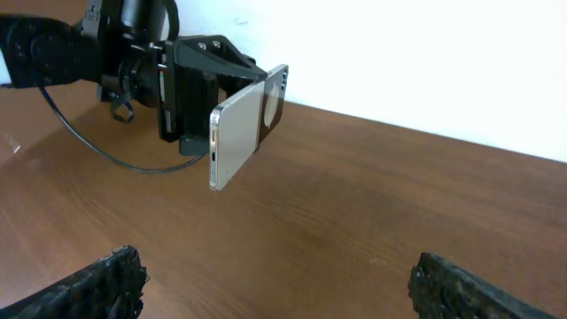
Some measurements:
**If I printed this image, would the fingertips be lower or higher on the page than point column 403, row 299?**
Higher.

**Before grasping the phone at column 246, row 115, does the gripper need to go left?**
Yes.

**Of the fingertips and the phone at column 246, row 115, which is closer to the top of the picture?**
The phone at column 246, row 115.

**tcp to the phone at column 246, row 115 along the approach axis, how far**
0.166 m.

